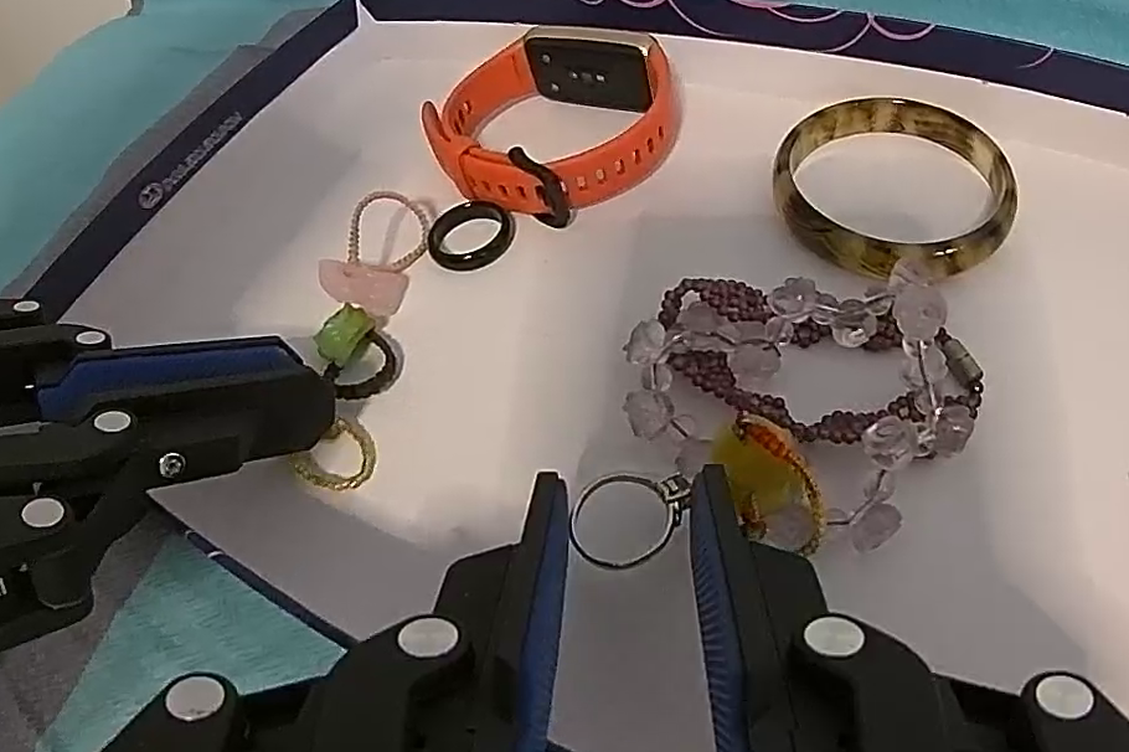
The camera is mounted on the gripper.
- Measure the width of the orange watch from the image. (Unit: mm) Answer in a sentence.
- In reality, the orange watch is 66 mm wide.
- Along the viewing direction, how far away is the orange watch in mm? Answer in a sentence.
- Along the camera's viewing axis, the orange watch is 215 mm out.
